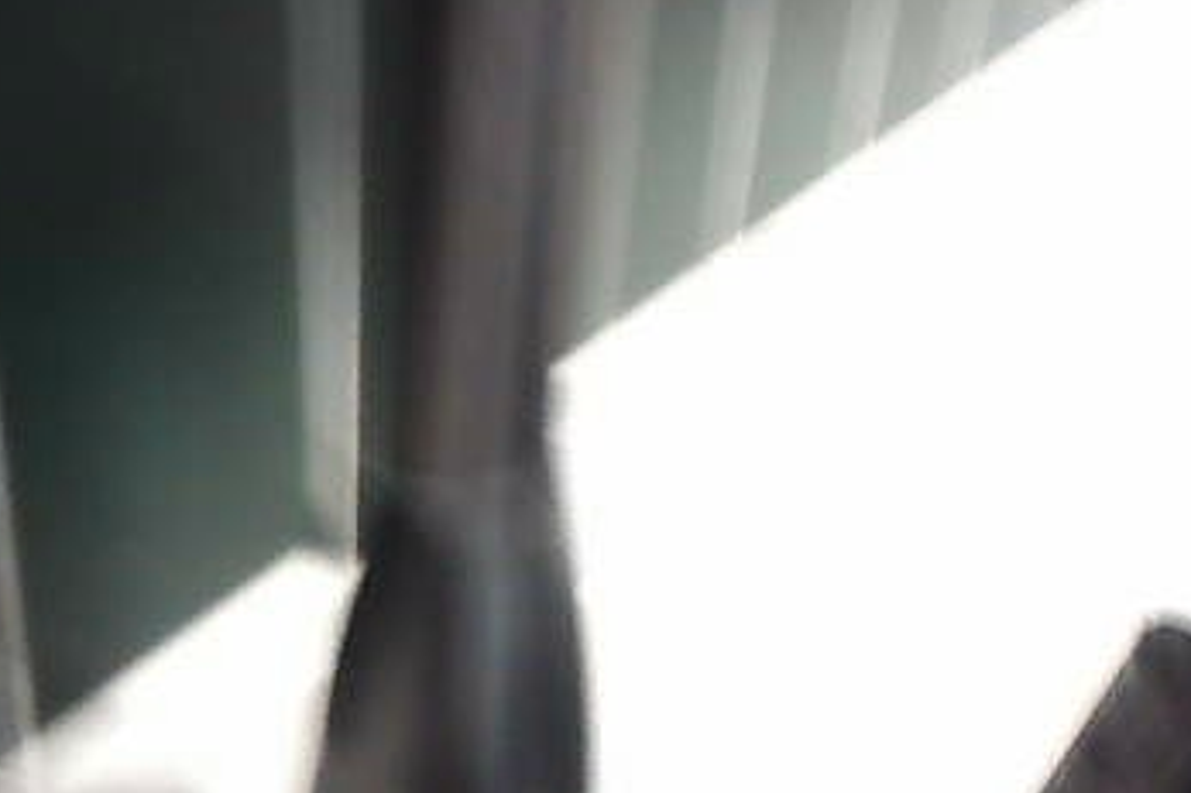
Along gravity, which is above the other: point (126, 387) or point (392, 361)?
Point (392, 361).
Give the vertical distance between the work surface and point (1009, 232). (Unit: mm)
About 0 mm.
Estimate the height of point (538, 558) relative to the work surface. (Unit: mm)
About 138 mm.
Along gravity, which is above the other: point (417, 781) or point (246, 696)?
Point (417, 781).
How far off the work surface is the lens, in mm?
About 250 mm.
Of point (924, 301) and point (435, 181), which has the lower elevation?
Point (924, 301).
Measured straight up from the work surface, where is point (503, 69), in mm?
About 198 mm.
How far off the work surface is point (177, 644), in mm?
About 58 mm.
